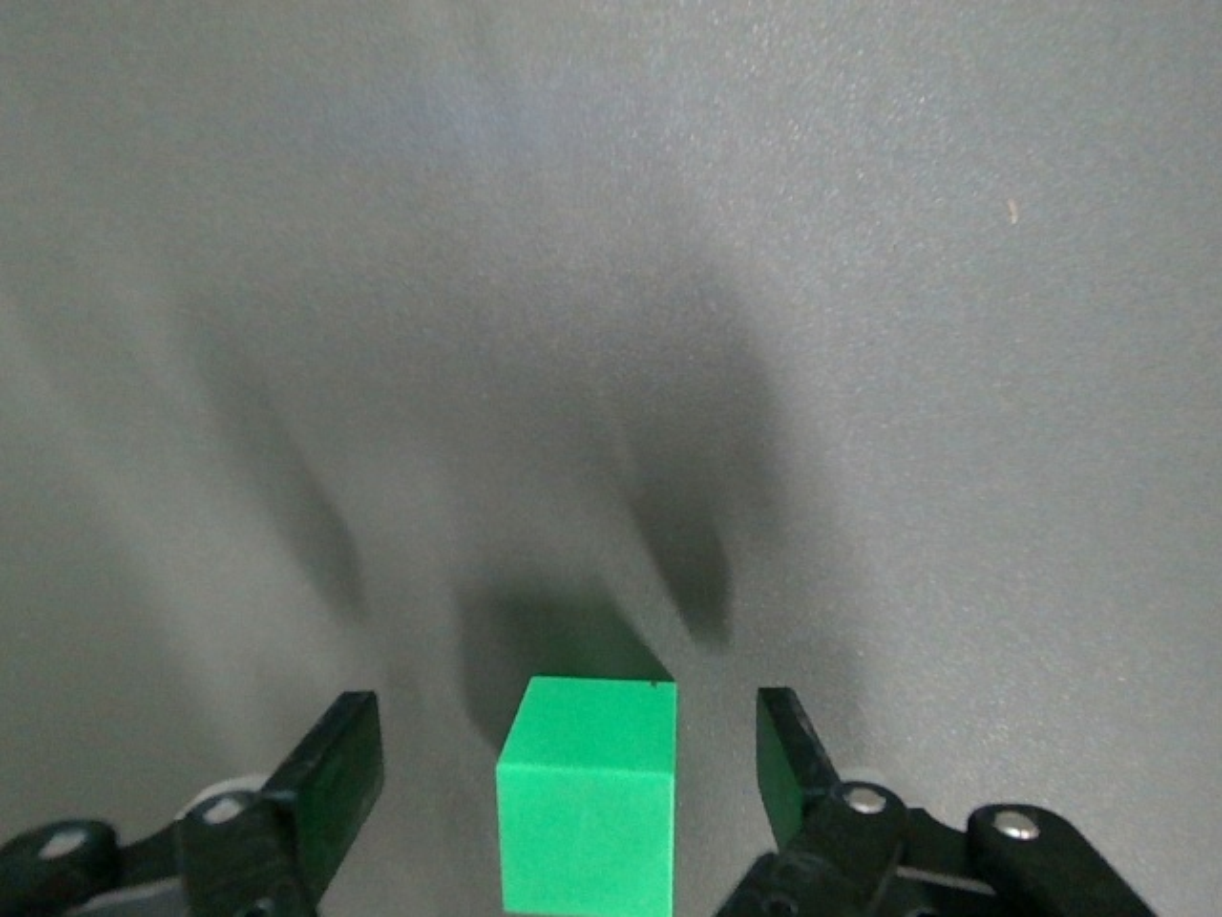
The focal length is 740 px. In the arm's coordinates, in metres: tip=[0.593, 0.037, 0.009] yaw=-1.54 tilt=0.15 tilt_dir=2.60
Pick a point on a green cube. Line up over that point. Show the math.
Green cube: pixel (589, 795)
Going straight down, the gripper lands at: (570, 746)
Error right in the image: about 0.007 m
Error up in the image: about 0.005 m (measured in the arm's xy plane; from this camera angle, the point appears below the landing spot)
Image right, in the arm's axes = (cos(yaw), sin(yaw)) = (cos(-1.54), sin(-1.54)) = (0.031, -1.000)
Image up, in the arm's axes = (-sin(yaw), cos(yaw)) = (1.000, 0.031)
Move = error right * image right + error up * image up = 0.007 * (0.031, -1.000) + 0.005 * (1.000, 0.031) = (0.005, -0.007) m
Goal = tip + move = (0.593, 0.037) + (0.005, -0.007) = (0.598, 0.030) m
Distance to move = sqrt(0.005^2 + (-0.007)^2) = 0.009 m
Lined up to begin with (within 0.02 m)? 0.009 < 0.02, so yes
